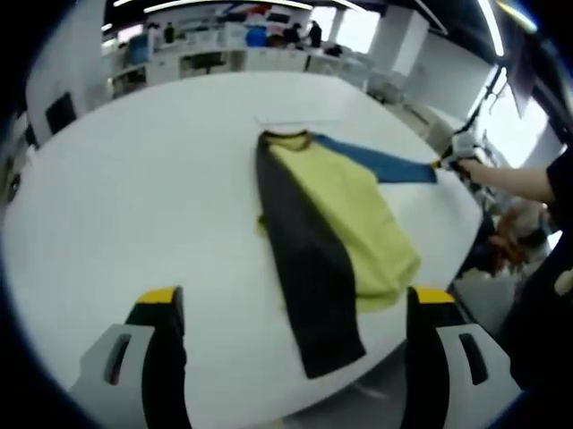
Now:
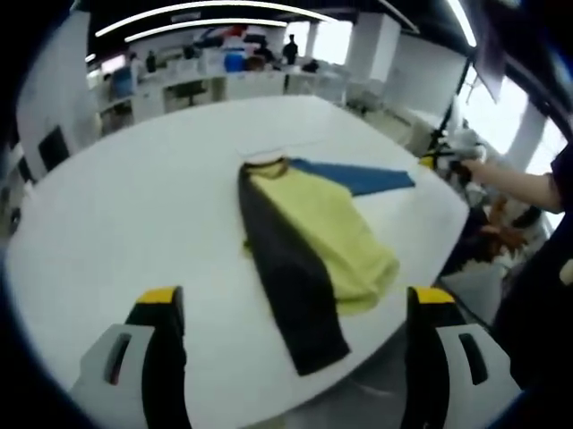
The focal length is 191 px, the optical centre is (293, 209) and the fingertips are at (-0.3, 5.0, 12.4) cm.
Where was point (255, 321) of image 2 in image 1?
[265, 312]
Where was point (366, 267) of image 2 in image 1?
[391, 260]
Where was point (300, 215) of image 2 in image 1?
[323, 194]
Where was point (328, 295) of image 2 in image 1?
[348, 288]
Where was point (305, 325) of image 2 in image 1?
[321, 321]
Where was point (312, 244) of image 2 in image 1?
[334, 227]
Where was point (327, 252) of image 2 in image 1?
[350, 238]
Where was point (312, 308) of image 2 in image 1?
[330, 302]
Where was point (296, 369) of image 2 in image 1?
[305, 370]
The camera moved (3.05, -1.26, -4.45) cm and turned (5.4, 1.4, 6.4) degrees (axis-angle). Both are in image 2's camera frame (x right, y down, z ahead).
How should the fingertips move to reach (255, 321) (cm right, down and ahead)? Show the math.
Same point in image 1: (265, 312)
Lens distortion: too large to triangulate
Estimated depth ≈ 25.3 cm
Right of the camera ≈ -5.9 cm
Down from the camera ≈ 17.2 cm
From the fingertips = (right, down, depth) − fingertips = (-5.9, 17.2, 25.3) − (-0.3, 5.0, 12.4) = (-5.6, 12.2, 12.9) cm
Between the fingers? no
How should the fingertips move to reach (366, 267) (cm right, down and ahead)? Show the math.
Same point in image 1: (391, 260)
Lens distortion: too large to triangulate
Estimated depth ≈ 31.9 cm
Right of the camera ≈ 13.3 cm
Down from the camera ≈ 10.6 cm
From the fingertips = (right, down, depth) − fingertips = (13.3, 10.6, 31.9) − (-0.3, 5.0, 12.4) = (13.6, 5.6, 19.5) cm
Between the fingers? no
